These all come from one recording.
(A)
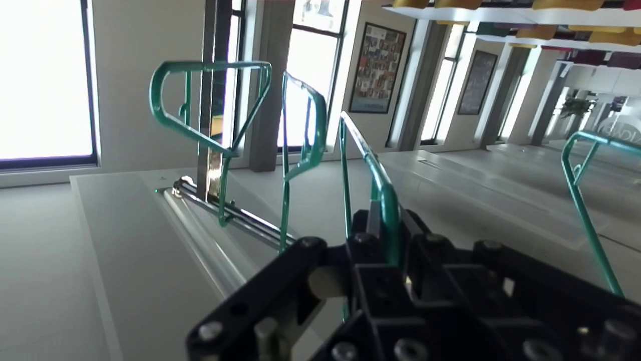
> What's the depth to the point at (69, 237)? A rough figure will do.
About 2.4 meters.
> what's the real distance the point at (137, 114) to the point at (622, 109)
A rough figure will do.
Roughly 8.4 meters in a straight line.
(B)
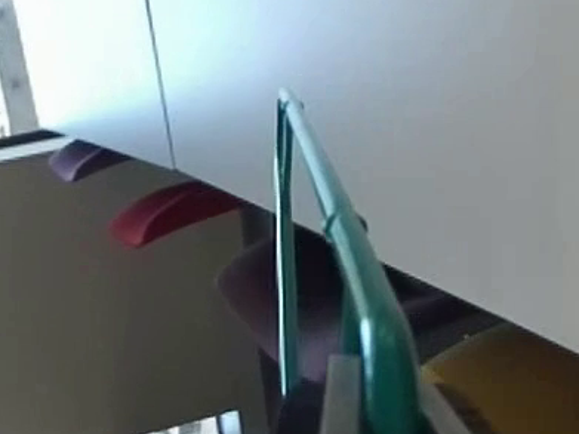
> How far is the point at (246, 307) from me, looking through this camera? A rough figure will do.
Roughly 1.5 meters from the viewpoint.
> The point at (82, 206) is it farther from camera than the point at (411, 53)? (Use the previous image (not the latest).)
No
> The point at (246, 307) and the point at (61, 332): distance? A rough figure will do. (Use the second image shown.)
Somewhere around 2.4 meters.
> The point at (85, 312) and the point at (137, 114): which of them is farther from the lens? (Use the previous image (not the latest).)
My answer is the point at (137, 114).
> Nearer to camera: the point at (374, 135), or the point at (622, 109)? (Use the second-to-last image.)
The point at (374, 135) is nearer.
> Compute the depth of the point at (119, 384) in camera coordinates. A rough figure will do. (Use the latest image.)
The point at (119, 384) sits about 3.9 meters away.
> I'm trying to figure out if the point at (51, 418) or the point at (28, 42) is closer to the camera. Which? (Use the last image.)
The point at (28, 42), I think.
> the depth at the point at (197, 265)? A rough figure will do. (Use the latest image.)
Roughly 3.9 meters from the viewpoint.
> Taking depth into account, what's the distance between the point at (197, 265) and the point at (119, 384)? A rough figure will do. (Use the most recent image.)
Around 0.6 meters, point to point.
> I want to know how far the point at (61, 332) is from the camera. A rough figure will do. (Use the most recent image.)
I'd say 3.7 meters.
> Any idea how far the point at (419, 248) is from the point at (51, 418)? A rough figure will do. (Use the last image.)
Roughly 3.0 meters.
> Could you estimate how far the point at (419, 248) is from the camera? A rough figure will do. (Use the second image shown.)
Its depth is about 1.0 meters.
